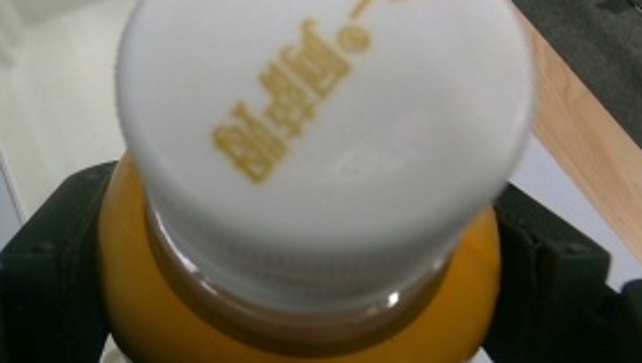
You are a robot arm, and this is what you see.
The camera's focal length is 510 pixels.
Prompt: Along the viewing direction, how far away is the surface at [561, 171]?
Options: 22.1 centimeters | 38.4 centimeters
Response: 38.4 centimeters

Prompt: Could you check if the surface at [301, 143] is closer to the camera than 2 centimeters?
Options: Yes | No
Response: No

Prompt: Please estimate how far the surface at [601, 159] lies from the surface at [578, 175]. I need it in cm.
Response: 2.7 centimeters

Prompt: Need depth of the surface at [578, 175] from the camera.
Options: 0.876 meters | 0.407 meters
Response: 0.407 meters

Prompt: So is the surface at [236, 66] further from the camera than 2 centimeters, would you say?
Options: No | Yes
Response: Yes

